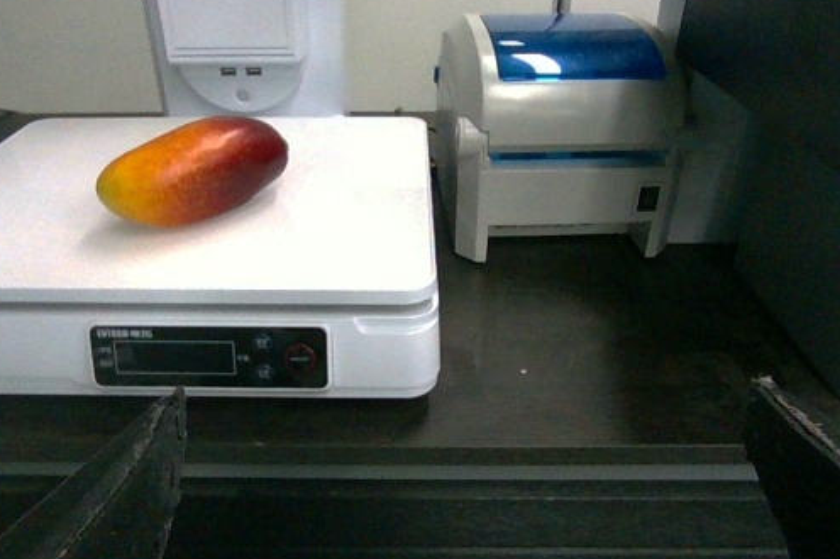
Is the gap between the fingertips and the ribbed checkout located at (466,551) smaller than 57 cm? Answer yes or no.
yes
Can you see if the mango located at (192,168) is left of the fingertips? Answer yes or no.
yes
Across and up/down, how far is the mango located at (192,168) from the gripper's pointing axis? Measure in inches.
left 5.2 in, down 3.3 in
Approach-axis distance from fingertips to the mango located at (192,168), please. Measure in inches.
11.7 in
